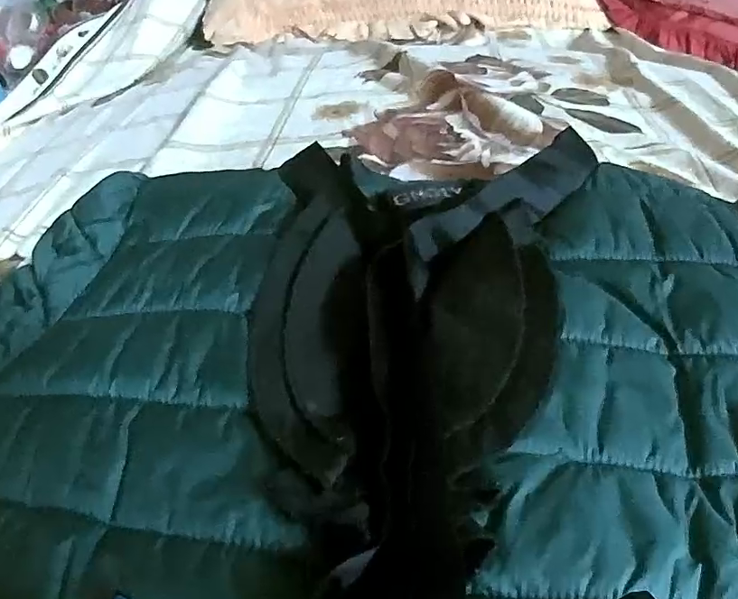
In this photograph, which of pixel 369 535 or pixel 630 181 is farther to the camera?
pixel 630 181

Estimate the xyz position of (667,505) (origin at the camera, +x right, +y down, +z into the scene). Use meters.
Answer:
(0.096, 0.060, 0.149)

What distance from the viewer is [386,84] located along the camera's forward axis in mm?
491

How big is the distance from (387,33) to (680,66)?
0.450 m

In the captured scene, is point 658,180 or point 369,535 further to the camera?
point 658,180

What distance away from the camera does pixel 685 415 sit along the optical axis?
0.174m

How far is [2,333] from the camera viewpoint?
239 mm

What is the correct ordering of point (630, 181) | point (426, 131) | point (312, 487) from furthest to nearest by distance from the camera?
point (426, 131)
point (630, 181)
point (312, 487)

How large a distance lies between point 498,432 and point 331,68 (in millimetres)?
490

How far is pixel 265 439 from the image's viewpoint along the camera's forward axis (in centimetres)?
17.9

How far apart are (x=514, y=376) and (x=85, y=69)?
940 mm

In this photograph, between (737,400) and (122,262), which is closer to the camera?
(737,400)

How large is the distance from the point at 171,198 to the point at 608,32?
775 millimetres

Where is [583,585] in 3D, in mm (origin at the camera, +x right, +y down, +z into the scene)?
(60, 76, 130)

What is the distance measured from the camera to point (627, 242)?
9.33 inches

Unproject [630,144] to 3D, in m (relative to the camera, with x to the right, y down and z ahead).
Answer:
(0.189, -0.124, 0.372)

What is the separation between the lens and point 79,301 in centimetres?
25.4

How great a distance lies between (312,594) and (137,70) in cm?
90.0

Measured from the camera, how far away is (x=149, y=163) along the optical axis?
42.3cm

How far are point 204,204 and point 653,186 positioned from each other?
0.776 feet

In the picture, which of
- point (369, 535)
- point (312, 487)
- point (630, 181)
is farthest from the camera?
point (630, 181)

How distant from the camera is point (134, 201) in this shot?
30.3 centimetres

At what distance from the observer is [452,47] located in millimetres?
581
